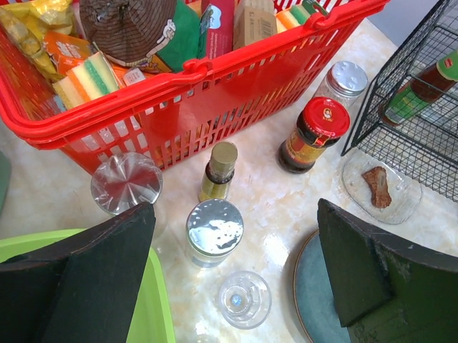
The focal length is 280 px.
With x increasing rightward in the image, would sorting the list [the red-lidded jar at (323, 121), the small bottle at (218, 174)] by ascending x leave it unchanged?
no

An arrow in the image starts at the red-lidded jar at (323, 121) and ends at the silver-lidded jar at (215, 221). Ignoring vertical movement, which way does it point, left or right?
left

If rows were numbered upward starting from the bottom edge, which of the small bottle at (218, 174) or the red-lidded jar at (323, 121) would be in a lower-numbered row?
the small bottle

If this photo were flipped upside down, would the red-lidded jar at (323, 121) appear above the silver-lidded jar at (215, 221)?
no

